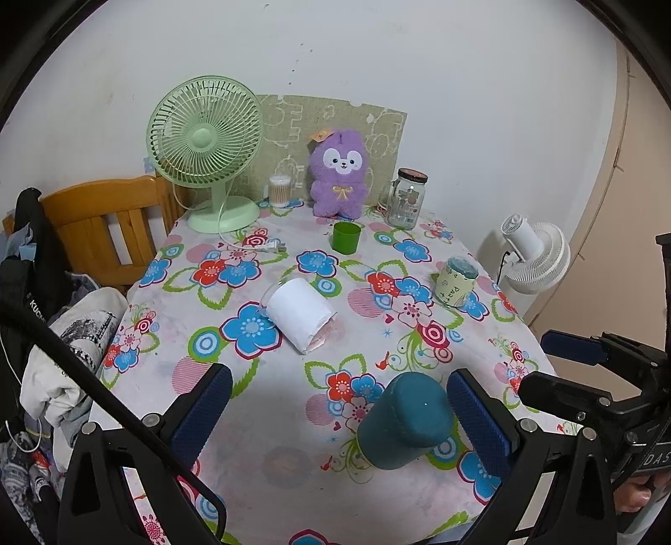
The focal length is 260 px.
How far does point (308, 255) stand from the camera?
47.7 centimetres

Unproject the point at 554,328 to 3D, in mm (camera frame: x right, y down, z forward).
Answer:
(1168, 195, 1020)

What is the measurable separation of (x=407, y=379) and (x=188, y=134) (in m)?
0.46

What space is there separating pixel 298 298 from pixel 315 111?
0.49m

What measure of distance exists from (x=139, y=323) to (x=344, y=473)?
1.114 ft

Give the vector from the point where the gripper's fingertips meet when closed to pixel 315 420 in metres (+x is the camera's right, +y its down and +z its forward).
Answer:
(-0.024, 0.102, 0.121)

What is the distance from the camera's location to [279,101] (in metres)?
0.48

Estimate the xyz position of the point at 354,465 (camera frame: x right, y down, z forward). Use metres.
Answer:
(0.016, 0.175, 0.217)

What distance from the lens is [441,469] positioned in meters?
0.21

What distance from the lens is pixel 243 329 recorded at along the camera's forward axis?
32.9 cm

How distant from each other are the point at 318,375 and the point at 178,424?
23.9cm

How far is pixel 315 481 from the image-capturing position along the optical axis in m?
0.20

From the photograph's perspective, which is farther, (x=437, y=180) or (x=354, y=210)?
(x=437, y=180)

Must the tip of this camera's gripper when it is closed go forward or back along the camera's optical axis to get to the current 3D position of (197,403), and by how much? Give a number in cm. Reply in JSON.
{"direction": "back", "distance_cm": 5.3}

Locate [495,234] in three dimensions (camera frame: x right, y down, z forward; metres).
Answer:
(0.620, -0.226, 0.865)

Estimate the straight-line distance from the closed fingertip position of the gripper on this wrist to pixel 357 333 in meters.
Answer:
0.23

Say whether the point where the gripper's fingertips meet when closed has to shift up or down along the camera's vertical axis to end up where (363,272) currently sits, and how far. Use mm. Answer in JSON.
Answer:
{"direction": "up", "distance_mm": 70}

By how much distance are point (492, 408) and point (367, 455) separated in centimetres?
17.9

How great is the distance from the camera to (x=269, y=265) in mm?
437

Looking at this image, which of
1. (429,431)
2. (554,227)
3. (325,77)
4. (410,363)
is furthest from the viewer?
(554,227)

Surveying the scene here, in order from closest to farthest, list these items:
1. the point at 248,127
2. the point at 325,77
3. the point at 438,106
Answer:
the point at 248,127 → the point at 325,77 → the point at 438,106

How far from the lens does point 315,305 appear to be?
0.29 metres

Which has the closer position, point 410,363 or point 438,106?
point 410,363

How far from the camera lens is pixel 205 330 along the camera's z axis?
0.32 metres

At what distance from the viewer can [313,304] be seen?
0.969ft

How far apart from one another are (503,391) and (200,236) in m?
0.62
